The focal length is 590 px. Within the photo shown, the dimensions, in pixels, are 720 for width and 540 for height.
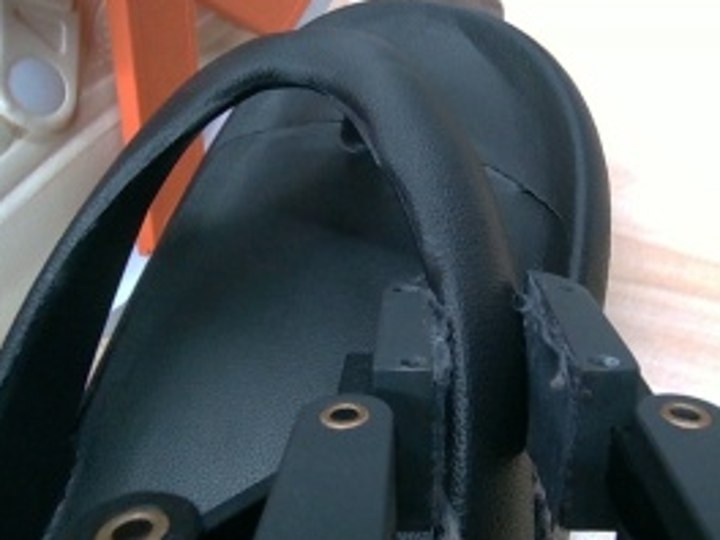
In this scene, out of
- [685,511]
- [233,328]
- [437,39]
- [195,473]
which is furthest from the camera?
[437,39]

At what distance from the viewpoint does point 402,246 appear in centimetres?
16.2

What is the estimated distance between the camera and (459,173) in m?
0.098

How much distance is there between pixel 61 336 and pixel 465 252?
0.409ft

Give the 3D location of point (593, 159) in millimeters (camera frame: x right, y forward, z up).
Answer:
(64, 156, 30)

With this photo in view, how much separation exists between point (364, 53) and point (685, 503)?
0.097 metres

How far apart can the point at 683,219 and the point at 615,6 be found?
11.3cm

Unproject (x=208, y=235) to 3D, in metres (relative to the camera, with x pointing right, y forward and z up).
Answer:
(-0.045, 0.186, 0.010)

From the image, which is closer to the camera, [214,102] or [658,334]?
[214,102]

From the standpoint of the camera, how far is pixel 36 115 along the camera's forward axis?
18.8 centimetres

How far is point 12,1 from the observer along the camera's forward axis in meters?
0.178

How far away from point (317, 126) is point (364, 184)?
30 millimetres

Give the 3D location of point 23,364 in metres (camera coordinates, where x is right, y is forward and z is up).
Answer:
(-0.084, 0.159, -0.024)

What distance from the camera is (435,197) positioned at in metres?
0.096

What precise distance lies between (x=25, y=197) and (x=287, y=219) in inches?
3.13

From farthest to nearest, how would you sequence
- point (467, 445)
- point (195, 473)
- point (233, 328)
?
point (233, 328) > point (195, 473) > point (467, 445)

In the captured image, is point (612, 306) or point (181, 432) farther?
point (612, 306)

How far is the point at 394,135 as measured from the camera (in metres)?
0.103

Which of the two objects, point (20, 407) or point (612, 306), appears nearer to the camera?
point (20, 407)

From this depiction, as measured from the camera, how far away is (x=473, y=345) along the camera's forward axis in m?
0.087

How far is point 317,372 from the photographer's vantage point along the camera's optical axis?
0.144 metres

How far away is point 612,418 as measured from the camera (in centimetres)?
7.1

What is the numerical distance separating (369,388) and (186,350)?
96 millimetres
